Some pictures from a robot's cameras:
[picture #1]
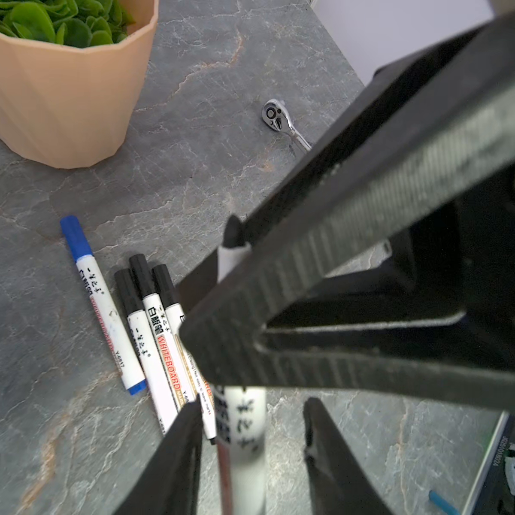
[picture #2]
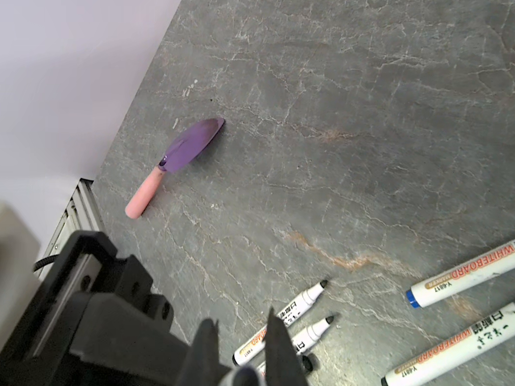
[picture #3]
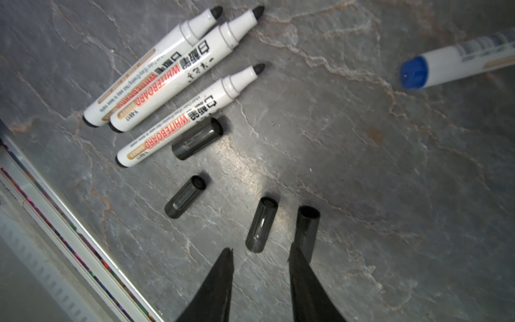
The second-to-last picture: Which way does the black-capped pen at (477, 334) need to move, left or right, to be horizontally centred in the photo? Left
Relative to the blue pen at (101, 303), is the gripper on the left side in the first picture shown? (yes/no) No
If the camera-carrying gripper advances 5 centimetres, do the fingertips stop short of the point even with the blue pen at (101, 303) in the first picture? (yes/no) Yes
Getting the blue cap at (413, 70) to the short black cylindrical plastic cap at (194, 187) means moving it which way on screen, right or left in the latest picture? Left
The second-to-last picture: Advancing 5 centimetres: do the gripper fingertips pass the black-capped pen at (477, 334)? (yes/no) No
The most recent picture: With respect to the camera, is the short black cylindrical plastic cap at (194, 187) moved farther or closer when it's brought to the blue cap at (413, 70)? Closer
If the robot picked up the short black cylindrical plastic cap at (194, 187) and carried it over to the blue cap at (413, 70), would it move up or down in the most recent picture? Up
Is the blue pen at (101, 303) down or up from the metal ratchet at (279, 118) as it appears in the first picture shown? Down
